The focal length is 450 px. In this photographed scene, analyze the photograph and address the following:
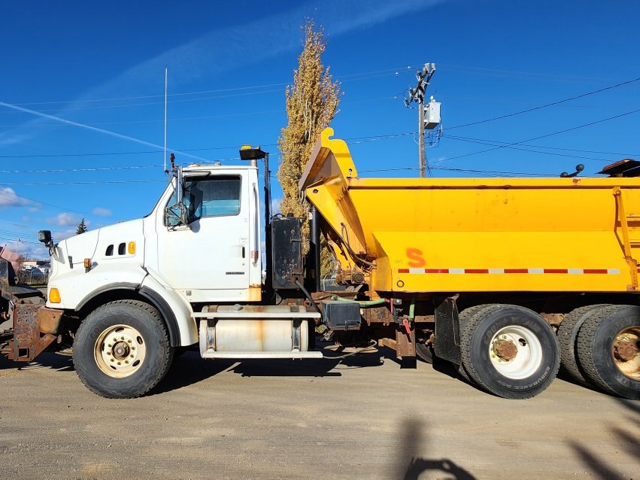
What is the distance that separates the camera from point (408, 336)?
234 inches

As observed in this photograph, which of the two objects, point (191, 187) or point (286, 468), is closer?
point (286, 468)

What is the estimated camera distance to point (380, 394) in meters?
5.51

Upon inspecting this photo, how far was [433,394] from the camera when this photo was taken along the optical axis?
18.5 feet

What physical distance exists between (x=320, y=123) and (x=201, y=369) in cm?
1010

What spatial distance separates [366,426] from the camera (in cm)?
436

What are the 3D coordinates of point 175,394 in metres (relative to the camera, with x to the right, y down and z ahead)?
(-1.75, 1.86, 5.17)

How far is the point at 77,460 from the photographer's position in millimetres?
3264

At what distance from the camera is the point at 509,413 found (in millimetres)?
5057

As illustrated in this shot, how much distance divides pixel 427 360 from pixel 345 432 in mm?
2241

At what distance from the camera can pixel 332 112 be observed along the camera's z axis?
48.6 feet

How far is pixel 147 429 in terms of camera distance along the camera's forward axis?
3988mm

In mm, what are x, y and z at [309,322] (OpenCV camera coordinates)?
(-158, 1024, 5584)

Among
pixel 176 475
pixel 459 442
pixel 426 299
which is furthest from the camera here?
pixel 426 299

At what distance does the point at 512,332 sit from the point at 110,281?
192 inches

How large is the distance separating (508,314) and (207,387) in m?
3.77

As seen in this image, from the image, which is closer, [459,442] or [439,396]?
[459,442]

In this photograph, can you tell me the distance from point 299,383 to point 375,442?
2.07 metres

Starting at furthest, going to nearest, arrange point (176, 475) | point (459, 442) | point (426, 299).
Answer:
point (426, 299) > point (459, 442) > point (176, 475)

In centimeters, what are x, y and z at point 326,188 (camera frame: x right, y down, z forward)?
(5, -72, 632)

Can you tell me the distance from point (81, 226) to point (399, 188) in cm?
4833

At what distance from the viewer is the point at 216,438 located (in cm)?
390

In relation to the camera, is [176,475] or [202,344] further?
[202,344]
